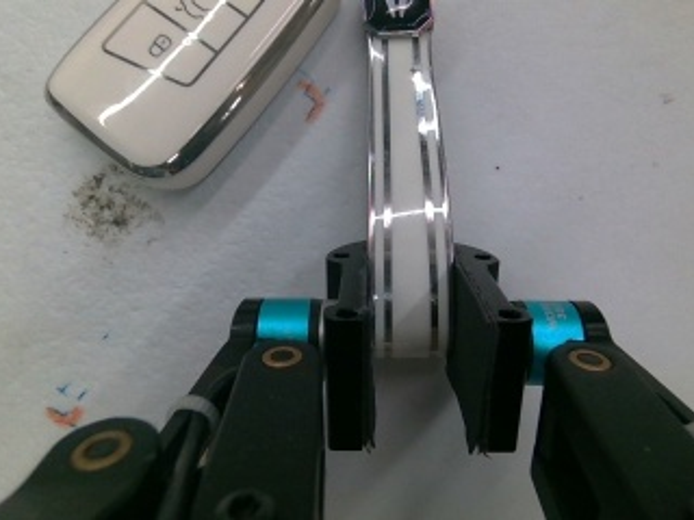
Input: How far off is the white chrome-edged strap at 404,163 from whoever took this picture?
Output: Approx. 9.2 cm.
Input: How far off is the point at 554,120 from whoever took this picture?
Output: Approx. 11.4 cm.
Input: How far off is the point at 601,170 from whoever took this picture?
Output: Approx. 11.3 cm.
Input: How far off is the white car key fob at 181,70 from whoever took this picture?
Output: Approx. 10.5 cm.
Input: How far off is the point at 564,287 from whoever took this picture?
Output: Approx. 11.2 cm.
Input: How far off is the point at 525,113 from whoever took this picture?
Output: Approx. 11.5 cm.
